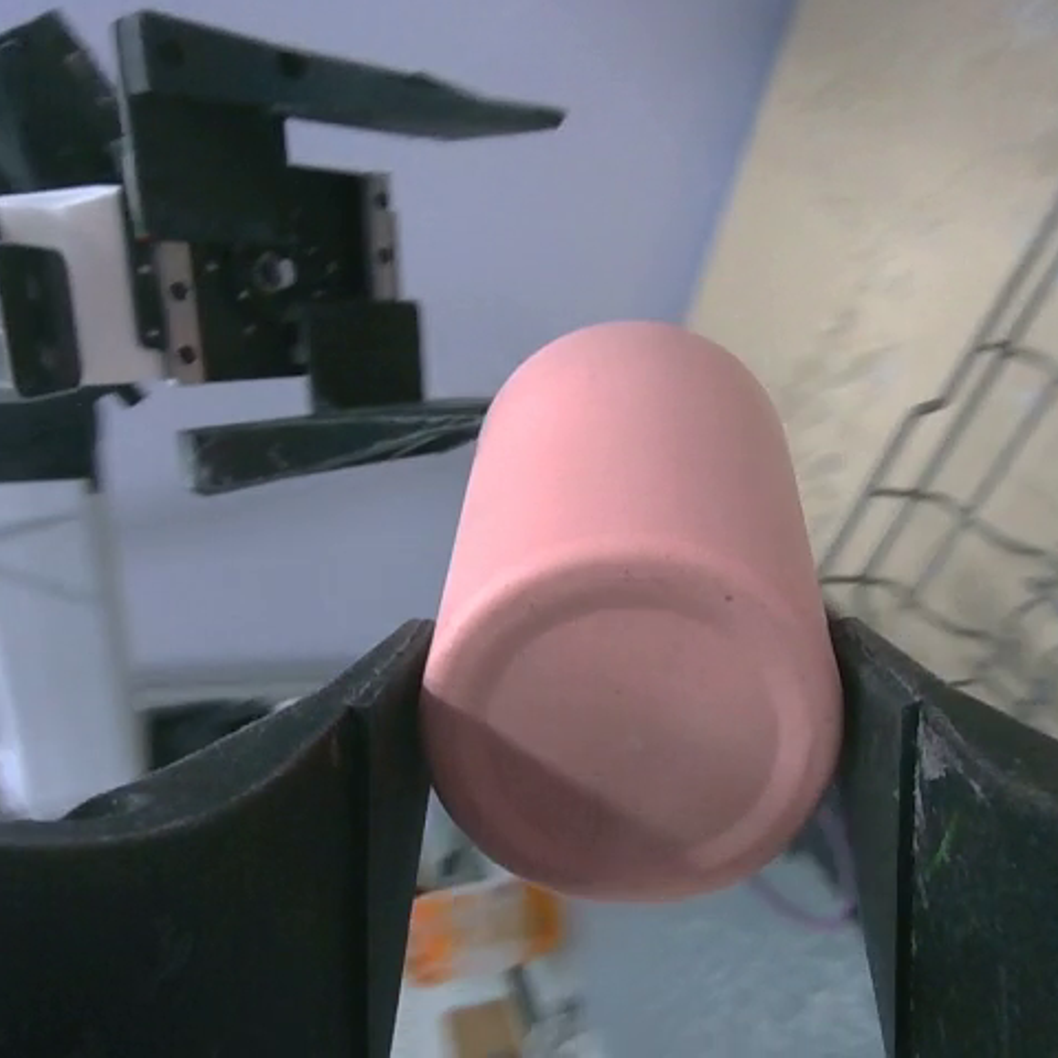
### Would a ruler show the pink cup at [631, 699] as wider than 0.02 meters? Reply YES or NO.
YES

